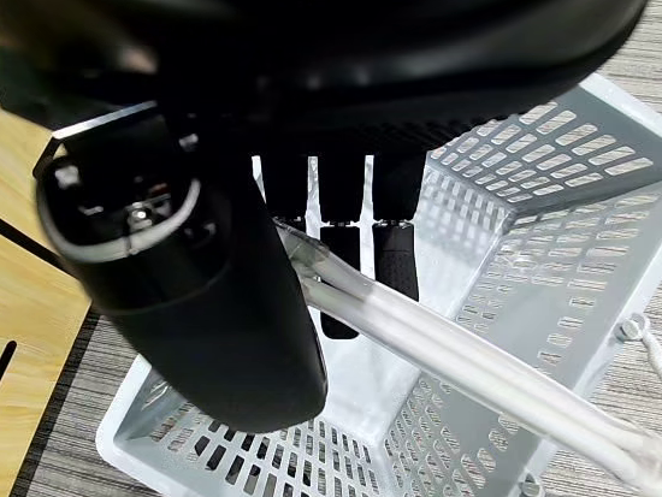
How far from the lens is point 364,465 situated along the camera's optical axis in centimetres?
34.8

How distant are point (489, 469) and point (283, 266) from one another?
0.873 ft

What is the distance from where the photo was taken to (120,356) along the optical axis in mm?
639

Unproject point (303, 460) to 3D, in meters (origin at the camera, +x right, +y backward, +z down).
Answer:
(-0.027, -0.343, 0.206)

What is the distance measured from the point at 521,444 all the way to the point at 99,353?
2.120ft

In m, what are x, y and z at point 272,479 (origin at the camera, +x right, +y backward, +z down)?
(-0.048, -0.289, 0.190)

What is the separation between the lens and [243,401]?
72 mm

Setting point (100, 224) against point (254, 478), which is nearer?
point (100, 224)

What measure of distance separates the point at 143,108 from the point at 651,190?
1.101ft

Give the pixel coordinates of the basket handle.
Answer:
(460, 360)

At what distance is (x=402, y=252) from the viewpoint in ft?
0.441

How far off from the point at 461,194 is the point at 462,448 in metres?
0.289

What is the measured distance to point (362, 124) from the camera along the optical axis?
6.2cm

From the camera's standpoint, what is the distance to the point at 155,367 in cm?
6.2

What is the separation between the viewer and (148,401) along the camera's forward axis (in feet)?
0.833

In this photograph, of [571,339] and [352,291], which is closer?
[352,291]

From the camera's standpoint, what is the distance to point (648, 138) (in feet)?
0.834

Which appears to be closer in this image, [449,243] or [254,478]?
[254,478]
